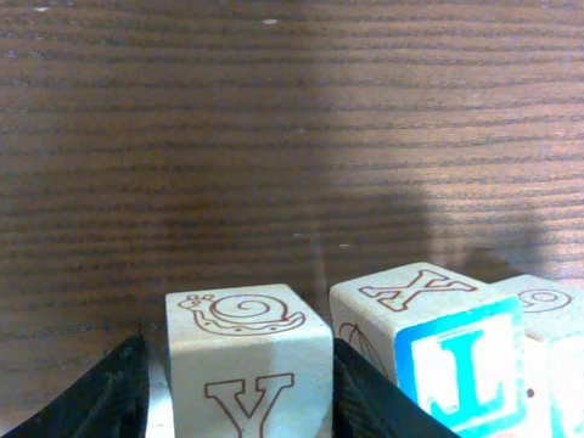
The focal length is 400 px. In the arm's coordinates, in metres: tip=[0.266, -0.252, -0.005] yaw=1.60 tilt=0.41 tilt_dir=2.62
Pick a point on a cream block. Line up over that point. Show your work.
Cream block: pixel (248, 364)
Spot straight below the gripper: (231, 358)
Offset right in the image: about -0.001 m
Offset up in the image: about 0.008 m
Image right, in the arm's axes = (cos(yaw), sin(yaw)) = (cos(1.60), sin(1.60)) = (-0.029, 1.000)
Image up, in the arm's axes = (-sin(yaw), cos(yaw)) = (-1.000, -0.029)
Move = offset right * image right + offset up * image up = -0.001 * (-0.029, 1.000) + 0.008 * (-1.000, -0.029) = (-0.008, -0.001) m
Target = tip + move = (0.266, -0.252) + (-0.008, -0.001) = (0.258, -0.253) m
Distance to move = sqrt((-0.008)^2 + (-0.001)^2) = 0.008 m
Lined up already (within 0.02 m)? 0.008 < 0.02, so yes
